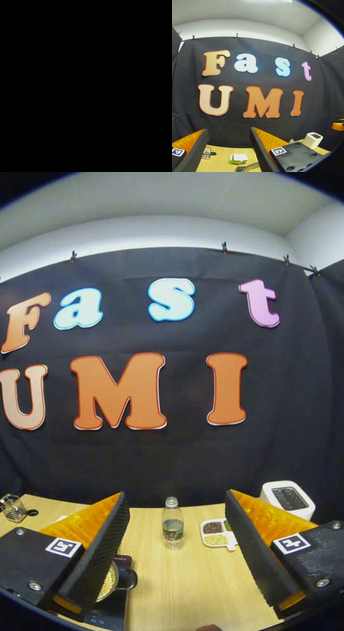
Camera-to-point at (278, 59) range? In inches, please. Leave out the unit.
30.3
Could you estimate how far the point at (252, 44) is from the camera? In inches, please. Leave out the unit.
28.8
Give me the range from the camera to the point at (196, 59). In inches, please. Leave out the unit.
22.3
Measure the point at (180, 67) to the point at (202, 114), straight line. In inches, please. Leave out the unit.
20.3
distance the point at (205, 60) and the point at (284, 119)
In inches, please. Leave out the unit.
35.7
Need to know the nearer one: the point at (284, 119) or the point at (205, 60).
point at (205, 60)
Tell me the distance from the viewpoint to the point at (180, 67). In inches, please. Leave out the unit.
20.6
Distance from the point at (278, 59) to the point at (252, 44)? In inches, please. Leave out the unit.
11.0
